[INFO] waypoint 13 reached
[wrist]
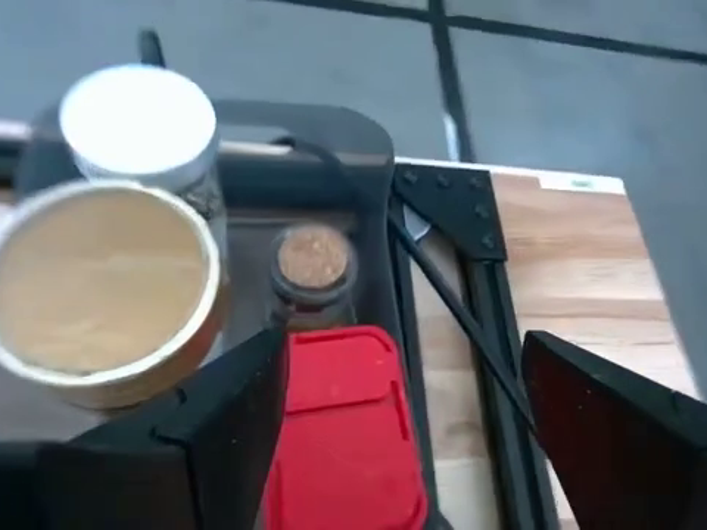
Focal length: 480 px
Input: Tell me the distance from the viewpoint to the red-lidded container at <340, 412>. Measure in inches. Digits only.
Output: 6.0
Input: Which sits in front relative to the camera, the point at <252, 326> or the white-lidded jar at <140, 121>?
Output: white-lidded jar at <140, 121>
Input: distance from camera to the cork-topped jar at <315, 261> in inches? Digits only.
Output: 7.9
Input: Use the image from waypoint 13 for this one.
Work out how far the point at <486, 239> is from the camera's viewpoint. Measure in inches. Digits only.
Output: 10.6
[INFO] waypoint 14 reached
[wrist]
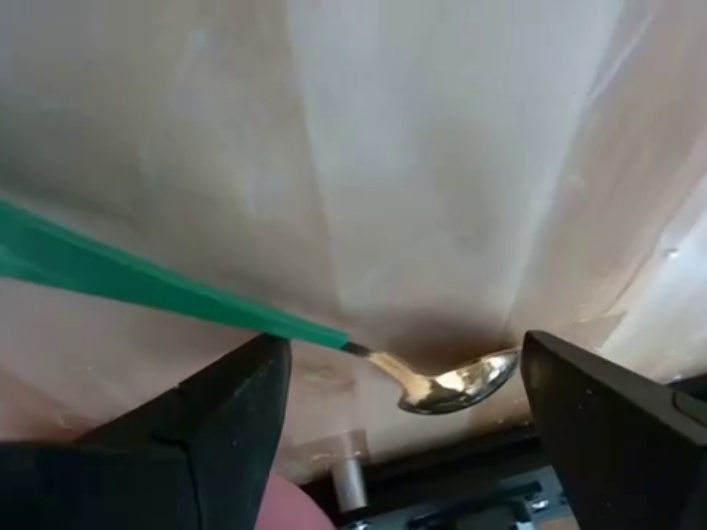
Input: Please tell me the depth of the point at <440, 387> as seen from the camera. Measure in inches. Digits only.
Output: 5.5
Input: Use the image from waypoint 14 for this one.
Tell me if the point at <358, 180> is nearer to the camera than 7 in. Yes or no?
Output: yes
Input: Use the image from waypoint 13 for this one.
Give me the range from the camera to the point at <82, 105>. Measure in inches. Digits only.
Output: 6.0
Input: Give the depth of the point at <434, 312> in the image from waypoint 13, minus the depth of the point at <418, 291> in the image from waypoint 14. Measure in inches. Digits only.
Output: 6.4
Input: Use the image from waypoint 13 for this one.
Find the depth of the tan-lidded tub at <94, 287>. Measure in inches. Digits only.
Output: 4.9
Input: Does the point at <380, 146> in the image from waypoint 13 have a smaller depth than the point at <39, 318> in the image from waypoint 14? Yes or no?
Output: no
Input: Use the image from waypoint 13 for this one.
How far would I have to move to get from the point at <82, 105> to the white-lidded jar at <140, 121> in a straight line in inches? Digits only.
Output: 0.7
